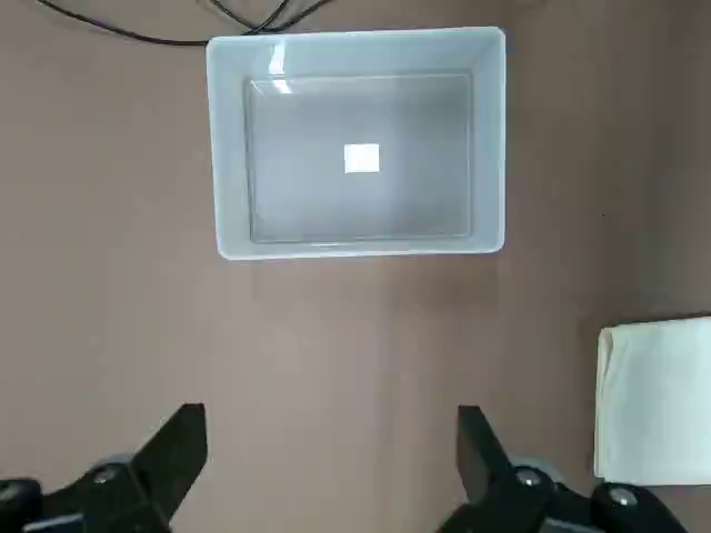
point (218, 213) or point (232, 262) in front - point (218, 213)
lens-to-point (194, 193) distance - 57.8 centimeters
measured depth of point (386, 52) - 49.2 centimeters
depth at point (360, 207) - 57.8 centimeters
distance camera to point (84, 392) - 61.0 centimeters
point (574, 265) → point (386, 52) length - 36.7 centimeters
